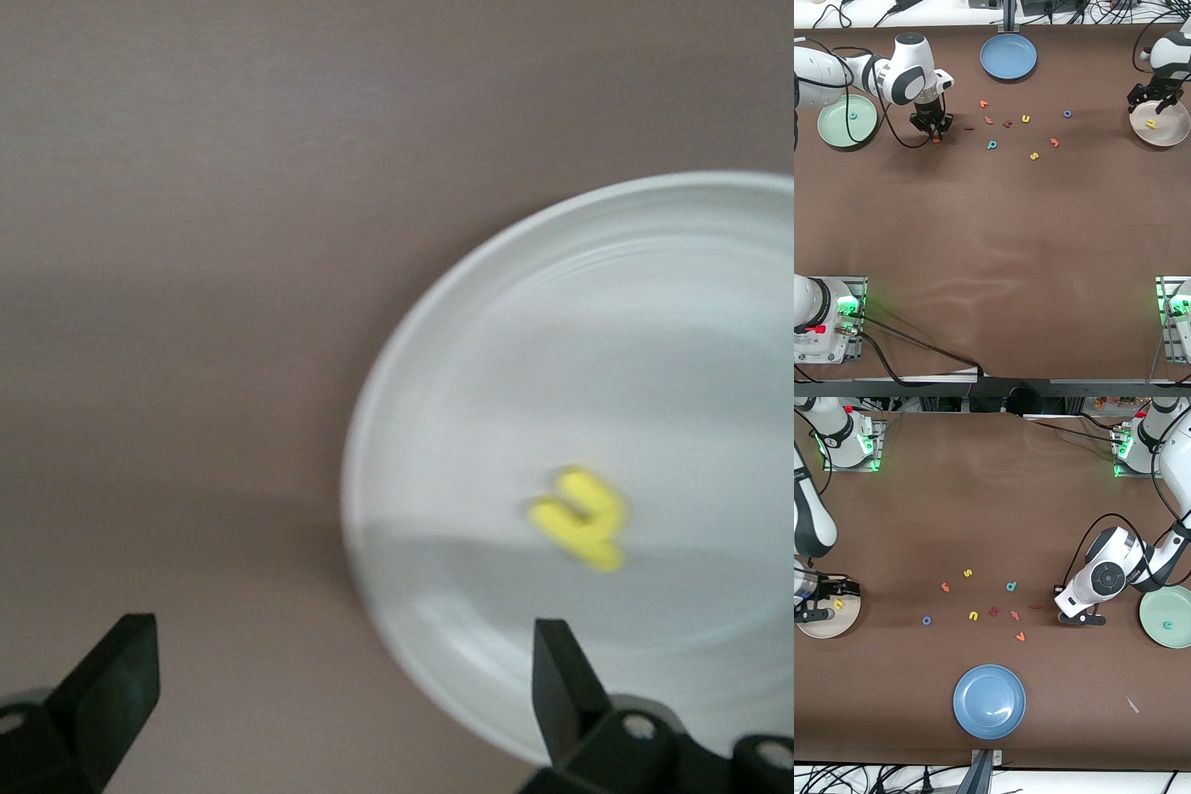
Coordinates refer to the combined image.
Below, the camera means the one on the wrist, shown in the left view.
how far in front of the tool tip is the beige plate at pixel (x=788, y=281), along the approach
A) 1.9 cm B) 1.2 cm C) 3.0 cm
Answer: C) 3.0 cm
how much do i slide the jaws over and up or down so they're lined up on the beige plate at pixel (x=788, y=281)
A) 12.6 cm right, 9.1 cm up B) 12.6 cm right, 9.1 cm down C) 12.6 cm left, 9.1 cm down D) 12.6 cm left, 9.1 cm up
Answer: A) 12.6 cm right, 9.1 cm up
